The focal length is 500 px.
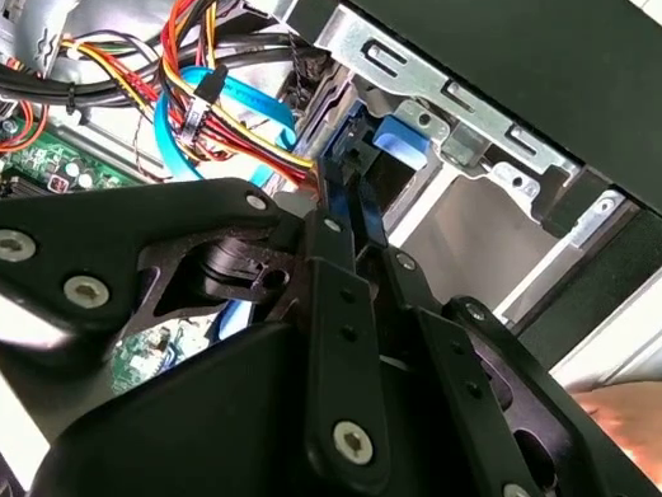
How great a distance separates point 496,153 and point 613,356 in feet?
1.013

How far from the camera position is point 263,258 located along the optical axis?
110 mm

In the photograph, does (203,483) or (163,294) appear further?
(163,294)

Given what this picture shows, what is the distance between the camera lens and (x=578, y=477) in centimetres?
9.0

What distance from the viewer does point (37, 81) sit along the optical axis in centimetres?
22.7

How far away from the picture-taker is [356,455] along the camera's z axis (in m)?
0.064

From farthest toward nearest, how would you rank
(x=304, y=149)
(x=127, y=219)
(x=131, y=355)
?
(x=131, y=355), (x=304, y=149), (x=127, y=219)

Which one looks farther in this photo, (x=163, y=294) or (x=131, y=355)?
(x=131, y=355)

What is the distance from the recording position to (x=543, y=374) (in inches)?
4.46

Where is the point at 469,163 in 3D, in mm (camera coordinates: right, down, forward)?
(43, -27, 159)

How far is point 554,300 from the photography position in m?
0.159

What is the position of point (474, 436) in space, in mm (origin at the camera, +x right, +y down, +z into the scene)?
(21, 28, 76)

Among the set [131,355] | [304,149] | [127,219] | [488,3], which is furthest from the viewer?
[131,355]

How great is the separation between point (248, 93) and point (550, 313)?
129 mm

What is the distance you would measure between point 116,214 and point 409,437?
61mm

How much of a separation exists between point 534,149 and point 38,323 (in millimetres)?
127

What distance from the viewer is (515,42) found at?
0.123m

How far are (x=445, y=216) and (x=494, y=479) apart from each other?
22.9cm

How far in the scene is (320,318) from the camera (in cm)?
8.4

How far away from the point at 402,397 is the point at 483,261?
0.475 feet

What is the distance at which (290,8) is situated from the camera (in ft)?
0.403

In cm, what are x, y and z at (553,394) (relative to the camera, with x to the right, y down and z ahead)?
(4.6, 3.0, 10.6)
